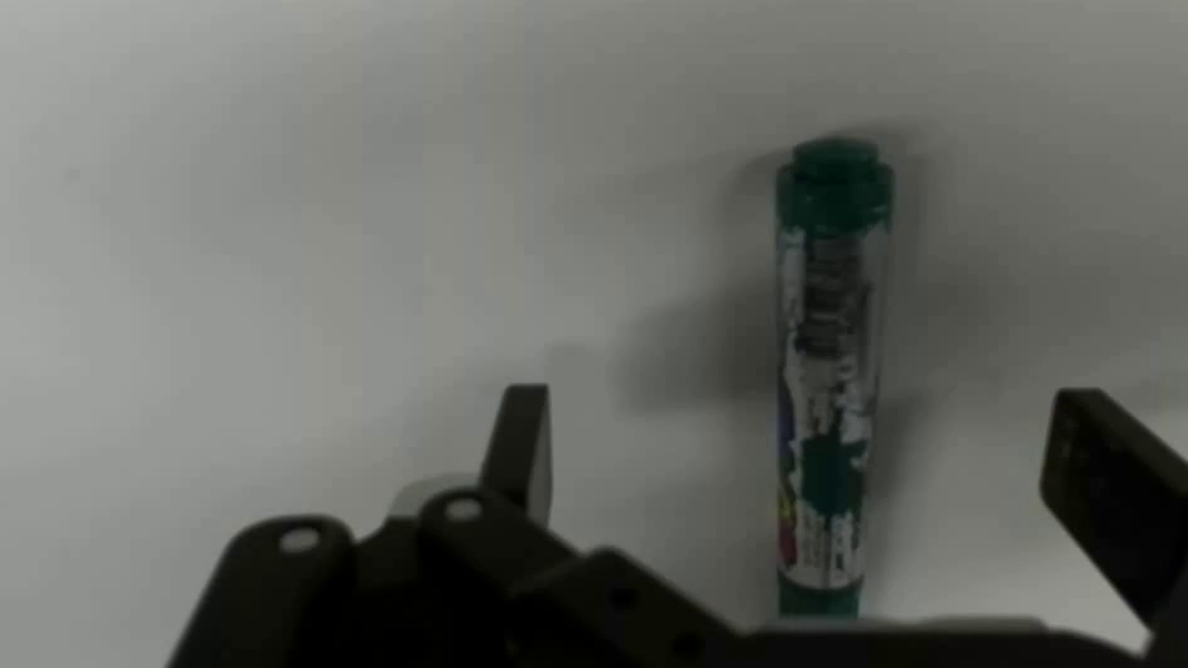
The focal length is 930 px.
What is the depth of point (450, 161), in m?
0.17
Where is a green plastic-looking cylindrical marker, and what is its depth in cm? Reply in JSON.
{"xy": [835, 183], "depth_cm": 15.0}
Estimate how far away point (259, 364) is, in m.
0.18
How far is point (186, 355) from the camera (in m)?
0.18
